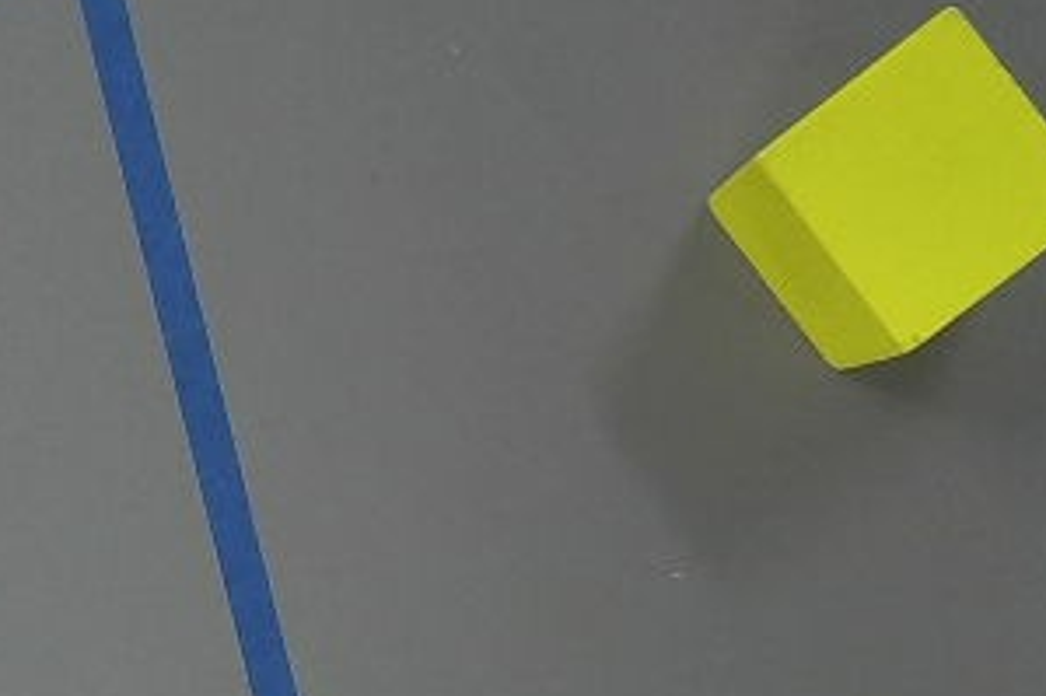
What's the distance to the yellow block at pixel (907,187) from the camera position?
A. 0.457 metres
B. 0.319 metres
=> B. 0.319 metres
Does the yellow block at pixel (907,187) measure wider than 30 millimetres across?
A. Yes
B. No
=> A. Yes
